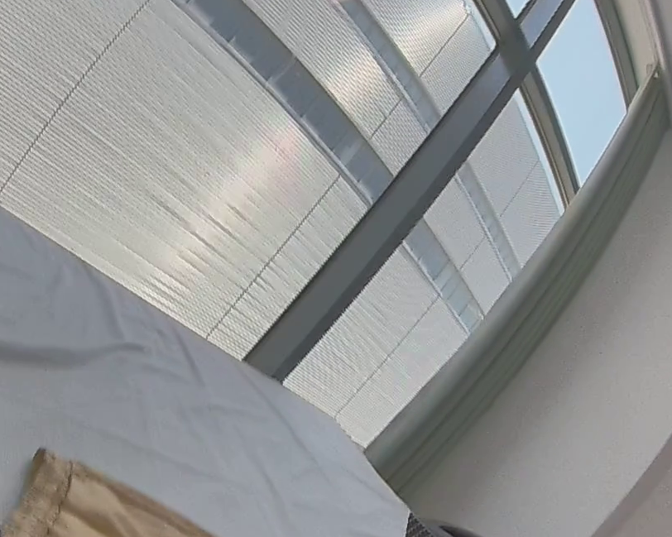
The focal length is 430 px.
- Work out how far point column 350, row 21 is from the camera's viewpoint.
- The camera's distance to point column 350, row 21 comes out to 132.8 centimeters.
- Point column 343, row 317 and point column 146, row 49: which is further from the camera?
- Depth comparison of point column 343, row 317 and point column 146, row 49: the farther is point column 343, row 317.
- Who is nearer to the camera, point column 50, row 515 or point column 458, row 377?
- Looking at point column 50, row 515 and point column 458, row 377, what sits nearer the lens is point column 50, row 515.
